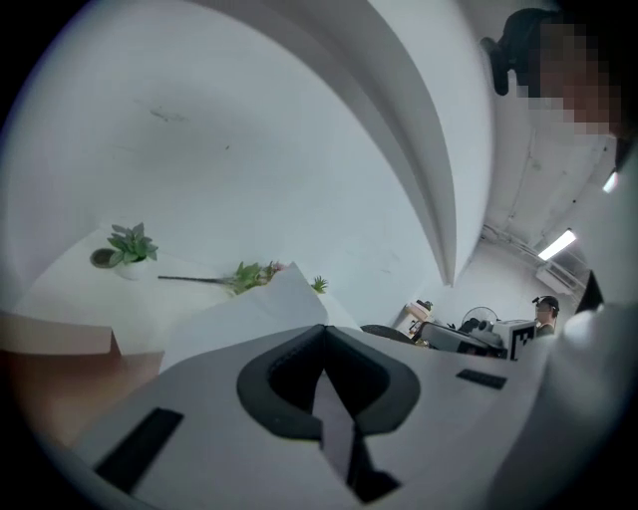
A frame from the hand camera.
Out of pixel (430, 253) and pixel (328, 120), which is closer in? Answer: pixel (328, 120)
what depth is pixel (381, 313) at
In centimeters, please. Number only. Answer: 116.5
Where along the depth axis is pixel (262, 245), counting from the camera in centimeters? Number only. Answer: 39.7
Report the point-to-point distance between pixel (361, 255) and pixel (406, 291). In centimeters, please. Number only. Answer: 94.2
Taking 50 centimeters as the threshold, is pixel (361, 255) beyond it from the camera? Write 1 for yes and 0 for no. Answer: 1
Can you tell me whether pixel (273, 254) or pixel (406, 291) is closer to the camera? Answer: pixel (273, 254)
